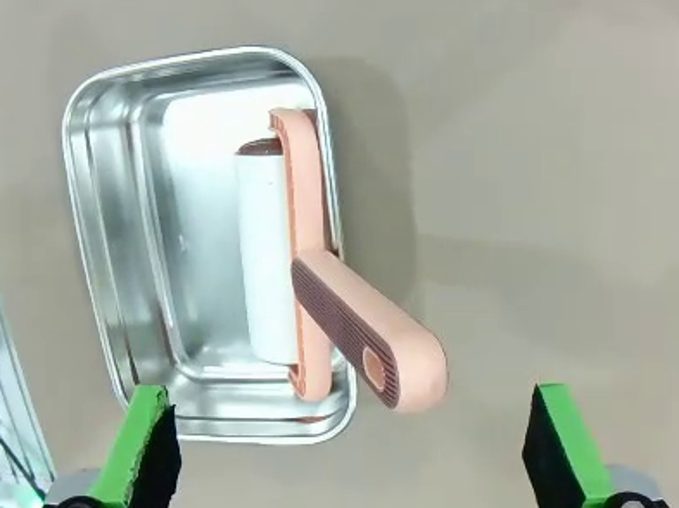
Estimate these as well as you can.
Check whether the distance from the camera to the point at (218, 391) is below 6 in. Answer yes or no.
no
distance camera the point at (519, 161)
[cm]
29.2 cm
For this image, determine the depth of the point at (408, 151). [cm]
30.1 cm
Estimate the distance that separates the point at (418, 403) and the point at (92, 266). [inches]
7.4 in
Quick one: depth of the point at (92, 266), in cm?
28.6 cm
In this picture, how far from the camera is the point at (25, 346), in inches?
14.9 in
